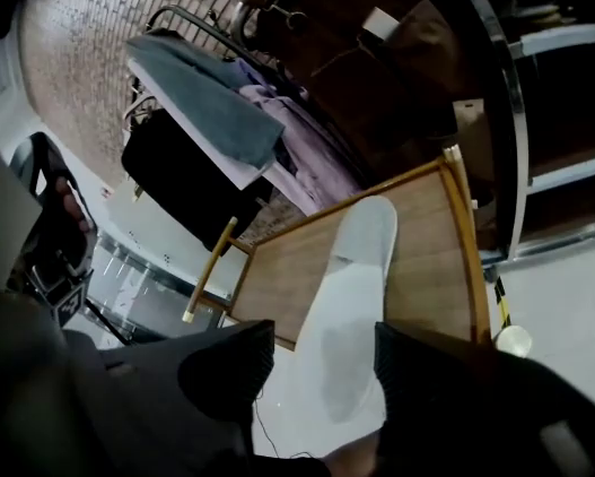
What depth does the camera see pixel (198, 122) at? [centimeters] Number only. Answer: 30.6
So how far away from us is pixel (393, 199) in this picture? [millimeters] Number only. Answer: 256
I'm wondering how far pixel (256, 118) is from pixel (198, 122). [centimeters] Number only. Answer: 14.1
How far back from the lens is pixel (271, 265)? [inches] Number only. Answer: 19.5
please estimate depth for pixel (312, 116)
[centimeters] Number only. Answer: 40.6
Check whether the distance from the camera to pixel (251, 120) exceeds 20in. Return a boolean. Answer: False
